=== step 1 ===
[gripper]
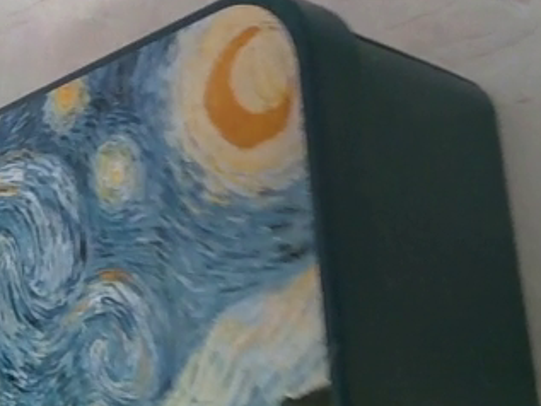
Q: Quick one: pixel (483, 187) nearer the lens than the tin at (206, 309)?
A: no
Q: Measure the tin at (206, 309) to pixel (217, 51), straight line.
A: ~4.4 centimetres
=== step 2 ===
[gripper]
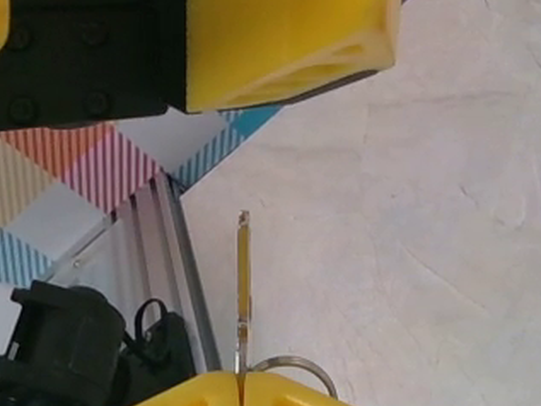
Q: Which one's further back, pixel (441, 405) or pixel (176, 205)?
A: pixel (176, 205)
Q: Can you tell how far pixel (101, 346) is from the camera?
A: ~41.4 centimetres
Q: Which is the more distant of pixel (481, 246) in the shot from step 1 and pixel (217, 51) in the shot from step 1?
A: pixel (481, 246) in the shot from step 1
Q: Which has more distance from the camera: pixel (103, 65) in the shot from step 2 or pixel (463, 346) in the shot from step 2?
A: pixel (463, 346) in the shot from step 2
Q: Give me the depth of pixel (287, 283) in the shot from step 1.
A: ~10.3 centimetres
